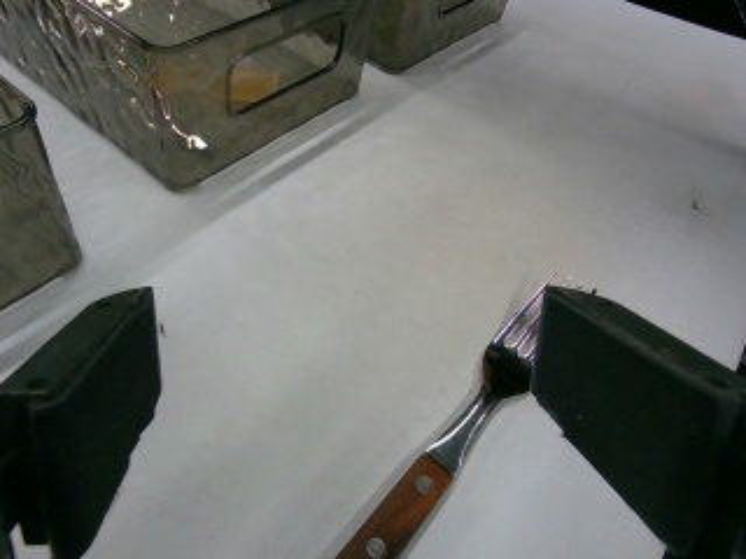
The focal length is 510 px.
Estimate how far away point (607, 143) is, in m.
0.32
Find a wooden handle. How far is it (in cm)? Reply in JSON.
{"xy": [402, 515], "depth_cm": 16.4}
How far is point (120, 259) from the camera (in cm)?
22.7
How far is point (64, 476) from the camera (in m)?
0.07
